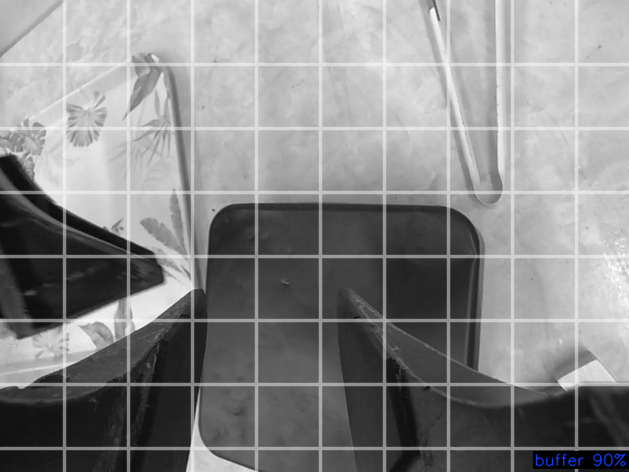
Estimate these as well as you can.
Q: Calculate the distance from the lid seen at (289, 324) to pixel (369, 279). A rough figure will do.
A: 63mm.
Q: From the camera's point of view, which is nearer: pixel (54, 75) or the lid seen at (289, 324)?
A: The lid seen at (289, 324).
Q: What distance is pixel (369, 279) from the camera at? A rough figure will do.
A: 265mm.
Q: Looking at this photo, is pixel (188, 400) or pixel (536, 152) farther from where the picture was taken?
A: Pixel (536, 152).
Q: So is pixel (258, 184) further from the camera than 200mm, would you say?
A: Yes.
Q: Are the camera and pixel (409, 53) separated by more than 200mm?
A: Yes.
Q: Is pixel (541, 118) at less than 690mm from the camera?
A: Yes.
